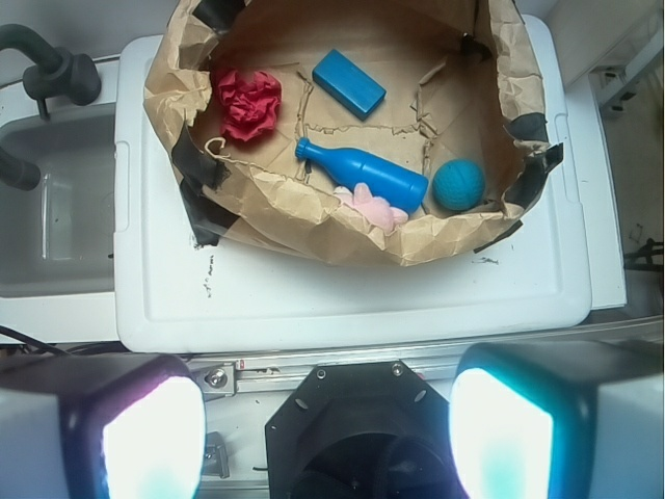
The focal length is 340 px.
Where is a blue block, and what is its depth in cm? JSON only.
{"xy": [349, 82], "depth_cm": 30.3}
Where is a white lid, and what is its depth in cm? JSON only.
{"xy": [343, 301], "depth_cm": 29.4}
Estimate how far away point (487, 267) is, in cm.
29.7
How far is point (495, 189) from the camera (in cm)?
27.2
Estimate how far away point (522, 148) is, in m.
0.204
